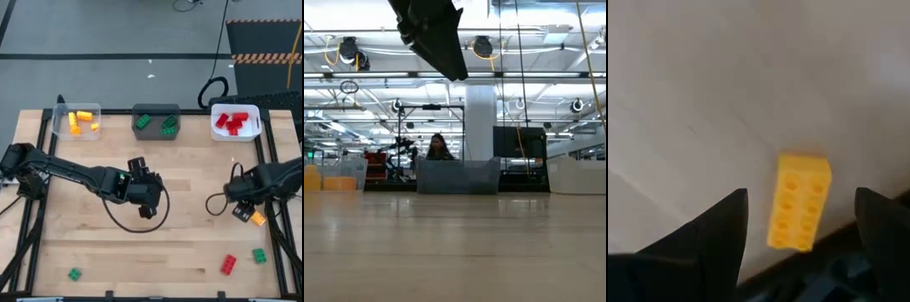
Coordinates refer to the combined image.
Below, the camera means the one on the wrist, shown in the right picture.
Q1. Please estimate how far the yellow studded block seen at 798,213 lies ahead of the gripper tips along its pointing axis. (Unit: cm) Just the number.
A1. 5.3

Q2. I'm the arm. In my wrist camera, how far is the yellow studded block seen at 798,213 above or below where I'm pointing (cm)? Just the number. Count down as positive.
A2. +4.2

